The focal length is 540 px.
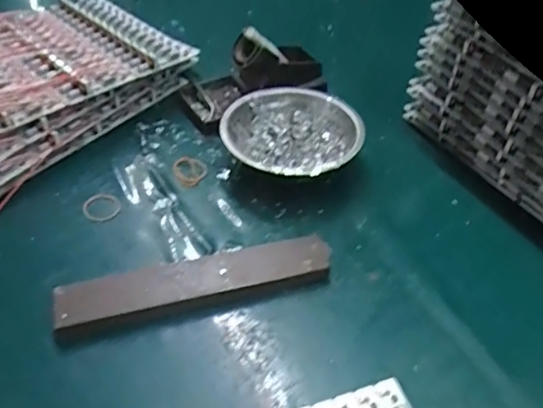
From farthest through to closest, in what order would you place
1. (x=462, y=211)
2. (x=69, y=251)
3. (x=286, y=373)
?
(x=462, y=211) > (x=69, y=251) > (x=286, y=373)

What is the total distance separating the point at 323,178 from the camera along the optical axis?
49.4cm

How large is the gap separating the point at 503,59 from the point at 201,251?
0.290 metres

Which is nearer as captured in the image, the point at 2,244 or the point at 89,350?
the point at 89,350

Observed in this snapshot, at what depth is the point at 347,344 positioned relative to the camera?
378mm

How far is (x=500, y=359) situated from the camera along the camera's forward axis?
372 mm

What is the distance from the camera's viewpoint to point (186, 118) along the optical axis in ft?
1.850

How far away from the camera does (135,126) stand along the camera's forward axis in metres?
0.545

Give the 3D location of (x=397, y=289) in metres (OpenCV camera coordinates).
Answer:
(0.097, 0.066, 0.412)

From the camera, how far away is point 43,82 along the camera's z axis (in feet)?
1.622

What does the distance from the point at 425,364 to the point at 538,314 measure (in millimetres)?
103

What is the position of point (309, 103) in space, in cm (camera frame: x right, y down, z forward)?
(3.8, -10.1, 53.7)

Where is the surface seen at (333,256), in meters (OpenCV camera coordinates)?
(0.049, 0.042, 0.427)

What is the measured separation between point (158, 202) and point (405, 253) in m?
0.216

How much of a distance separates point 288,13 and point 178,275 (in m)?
0.510

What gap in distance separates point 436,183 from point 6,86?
40.7 cm

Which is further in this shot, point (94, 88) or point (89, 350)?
point (94, 88)

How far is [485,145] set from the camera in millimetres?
483

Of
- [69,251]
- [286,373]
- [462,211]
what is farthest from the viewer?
[462,211]

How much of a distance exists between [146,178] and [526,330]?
34.2 centimetres

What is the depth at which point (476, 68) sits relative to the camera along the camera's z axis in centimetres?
46.5

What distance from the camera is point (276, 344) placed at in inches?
14.83

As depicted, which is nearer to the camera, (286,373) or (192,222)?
(286,373)
